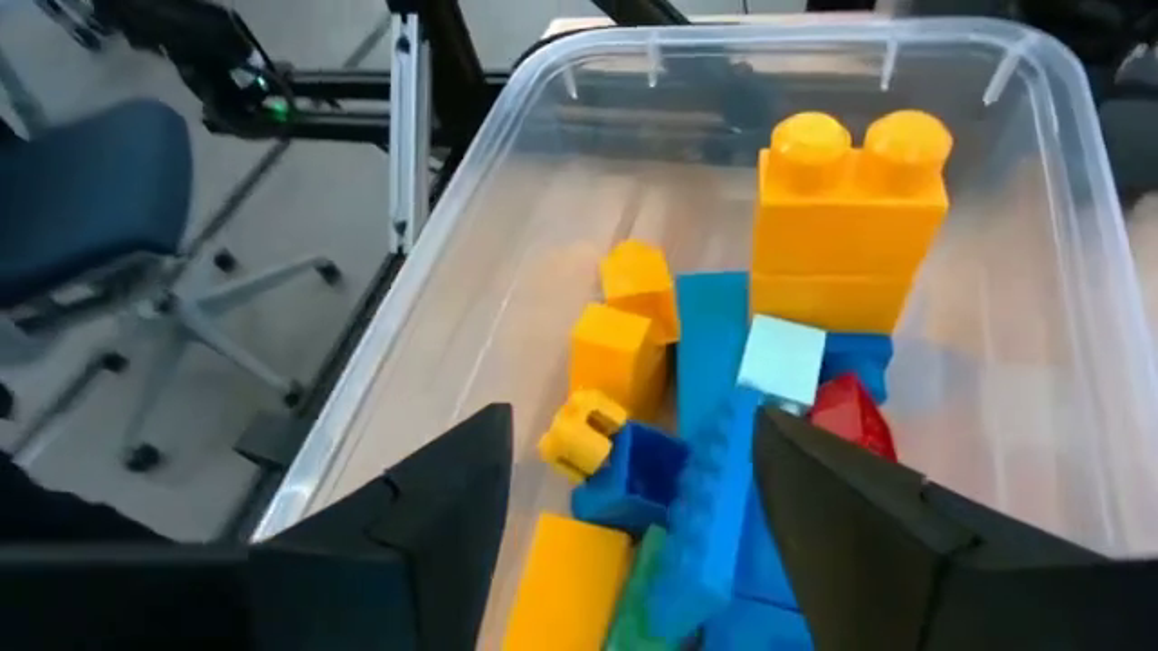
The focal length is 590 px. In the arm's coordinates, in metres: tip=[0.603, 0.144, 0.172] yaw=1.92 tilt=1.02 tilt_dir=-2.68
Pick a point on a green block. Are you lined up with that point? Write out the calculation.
Green block: pixel (625, 626)
Going straight down, the gripper lands at: (672, 574)
Gap right in the picture ≈ -0.019 m
Gap up in the picture ≈ -0.009 m
Picture right, in the arm's axes = (cos(yaw), sin(yaw)) = (cos(1.92), sin(1.92)) = (-0.342, 0.940)
Picture up, in the arm's axes = (-sin(yaw), cos(yaw)) = (-0.940, -0.342)
Move = gap right × picture right + gap up × picture up = -0.019 × (-0.342, 0.940) + (-0.009) × (-0.940, -0.342) = (0.015, -0.015) m
Goal = tip + move = (0.603, 0.144) + (0.015, -0.015) = (0.618, 0.129) m
Distance to move = √(0.015² + (-0.015)²) = 0.021 m
Lined up (within 0.02 m)? 0.021 ≥ 0.02, so no
